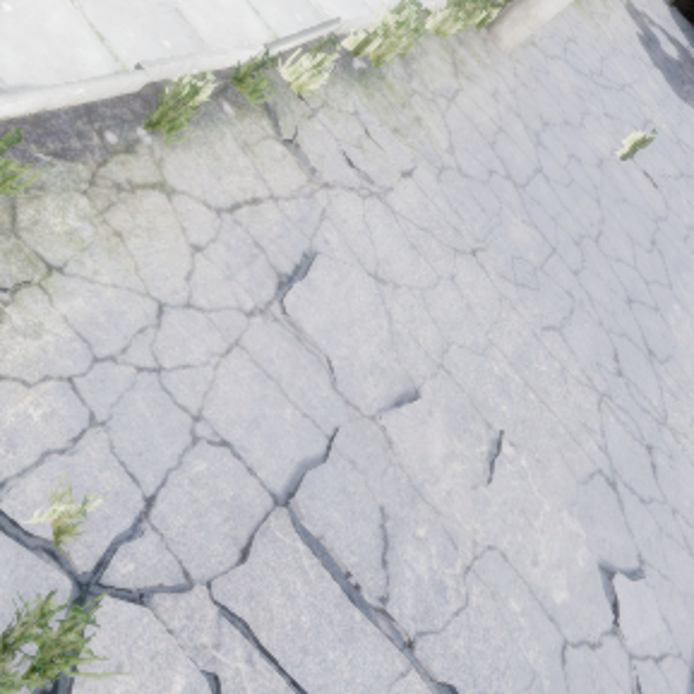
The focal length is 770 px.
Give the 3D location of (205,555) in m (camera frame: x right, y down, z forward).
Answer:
(-0.70, 0.96, 3.80)

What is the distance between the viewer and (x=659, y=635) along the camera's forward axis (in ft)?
20.4

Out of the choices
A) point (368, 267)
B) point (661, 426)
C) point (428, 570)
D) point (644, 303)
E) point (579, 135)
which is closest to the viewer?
point (428, 570)

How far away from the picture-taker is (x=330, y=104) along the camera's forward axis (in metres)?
6.51

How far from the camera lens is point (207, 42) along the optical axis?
5.68m

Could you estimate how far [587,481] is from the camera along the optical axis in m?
6.53

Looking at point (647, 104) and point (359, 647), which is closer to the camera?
point (359, 647)

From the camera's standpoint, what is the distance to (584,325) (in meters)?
7.85

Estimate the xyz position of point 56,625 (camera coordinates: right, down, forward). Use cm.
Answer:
(-117, 109, 313)

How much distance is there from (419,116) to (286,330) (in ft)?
12.0

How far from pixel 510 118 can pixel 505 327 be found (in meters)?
3.57

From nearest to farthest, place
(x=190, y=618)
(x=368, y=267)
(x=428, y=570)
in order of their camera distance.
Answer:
(x=190, y=618)
(x=428, y=570)
(x=368, y=267)

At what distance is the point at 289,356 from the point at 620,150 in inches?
319

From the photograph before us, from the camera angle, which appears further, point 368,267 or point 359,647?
point 368,267

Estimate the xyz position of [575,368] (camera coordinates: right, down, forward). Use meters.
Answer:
(1.93, 0.11, 7.29)

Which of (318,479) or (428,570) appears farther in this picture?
(428,570)

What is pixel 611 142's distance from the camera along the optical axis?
11.4 m

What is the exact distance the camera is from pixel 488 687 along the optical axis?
185 inches

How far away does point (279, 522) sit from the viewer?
4.16 m

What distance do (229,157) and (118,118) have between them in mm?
890

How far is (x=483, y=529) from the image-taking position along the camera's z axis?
5377mm

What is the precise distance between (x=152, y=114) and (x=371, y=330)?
211 centimetres

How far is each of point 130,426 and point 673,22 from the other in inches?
815
